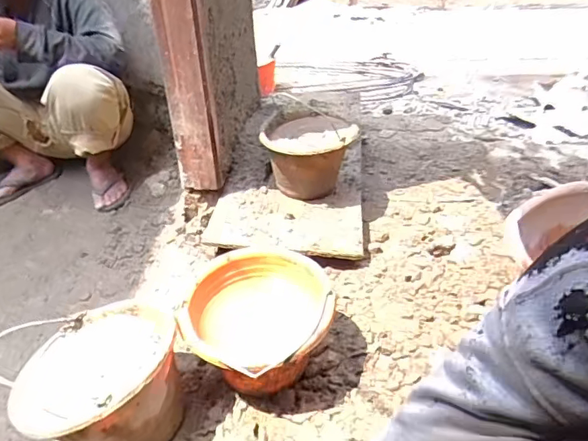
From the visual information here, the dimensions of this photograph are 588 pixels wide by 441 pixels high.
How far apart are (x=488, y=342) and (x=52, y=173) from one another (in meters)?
1.563

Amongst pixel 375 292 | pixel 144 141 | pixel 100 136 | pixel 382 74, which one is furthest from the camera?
pixel 382 74

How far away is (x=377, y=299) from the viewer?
1.006 meters

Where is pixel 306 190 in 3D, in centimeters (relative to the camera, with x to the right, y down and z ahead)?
(3.1, -7.5, 123.3)

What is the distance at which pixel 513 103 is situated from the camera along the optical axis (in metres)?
2.007

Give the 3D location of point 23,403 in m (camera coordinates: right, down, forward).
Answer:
(-0.380, 0.256, 0.701)

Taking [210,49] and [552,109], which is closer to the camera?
[210,49]

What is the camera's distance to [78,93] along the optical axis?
120.1 centimetres

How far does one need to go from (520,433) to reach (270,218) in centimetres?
94.8

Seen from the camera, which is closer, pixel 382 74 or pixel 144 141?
pixel 144 141

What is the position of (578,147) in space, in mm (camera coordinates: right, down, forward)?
(889, -229, 1568)

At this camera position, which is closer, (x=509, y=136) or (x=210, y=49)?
(x=210, y=49)

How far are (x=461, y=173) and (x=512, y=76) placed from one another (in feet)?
3.441

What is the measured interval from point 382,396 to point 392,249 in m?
0.439

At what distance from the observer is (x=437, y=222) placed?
1262 millimetres

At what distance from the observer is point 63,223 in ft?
4.518

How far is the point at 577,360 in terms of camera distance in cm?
21.8

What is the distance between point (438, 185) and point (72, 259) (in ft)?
3.308

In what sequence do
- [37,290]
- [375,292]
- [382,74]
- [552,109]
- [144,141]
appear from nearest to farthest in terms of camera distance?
1. [375,292]
2. [37,290]
3. [144,141]
4. [552,109]
5. [382,74]

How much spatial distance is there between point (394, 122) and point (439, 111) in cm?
18.8

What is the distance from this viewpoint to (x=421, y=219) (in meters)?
1.290

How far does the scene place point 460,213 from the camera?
1295 mm

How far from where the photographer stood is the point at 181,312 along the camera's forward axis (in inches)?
30.78
